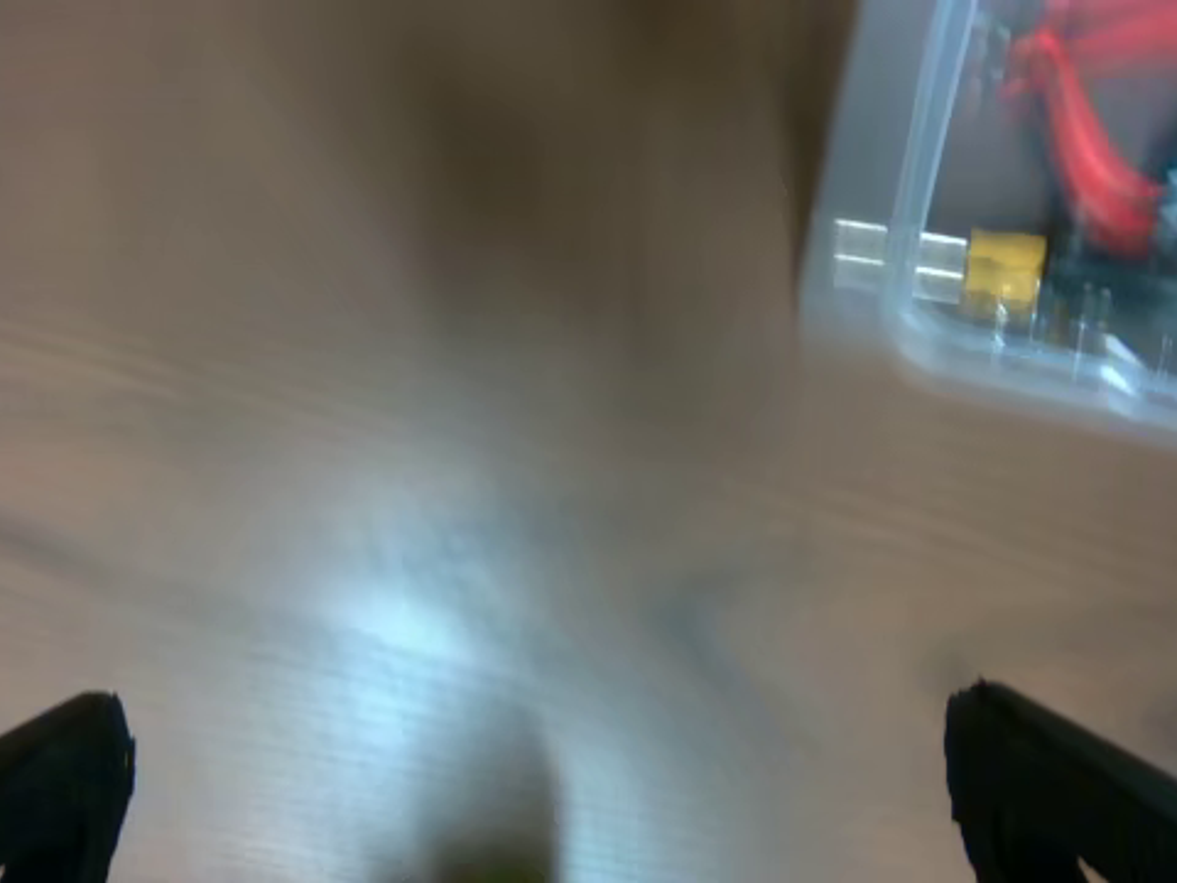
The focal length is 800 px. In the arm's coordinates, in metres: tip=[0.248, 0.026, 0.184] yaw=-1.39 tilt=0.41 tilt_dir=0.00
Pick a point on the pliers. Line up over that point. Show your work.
Pliers: pixel (1094, 35)
Where the gripper would land: (518, 510)
Offset right in the image ≈ 0.203 m
Offset up in the image ≈ 0.173 m
Image right, in the arm's axes = (cos(yaw), sin(yaw)) = (cos(-1.39), sin(-1.39)) = (0.180, -0.984)
Image up, in the arm's axes = (-sin(yaw), cos(yaw)) = (0.984, 0.180)
Move = offset right × image right + offset up × image up = 0.203 × (0.180, -0.984) + 0.173 × (0.984, 0.180) = (0.207, -0.169) m
Target = tip + move = (0.248, 0.026) + (0.207, -0.169) = (0.455, -0.143) m
Distance to move = √(0.207² + (-0.169)²) = 0.267 m
Lined up before the move (within 0.02 m)? 0.267 ≥ 0.02, so no
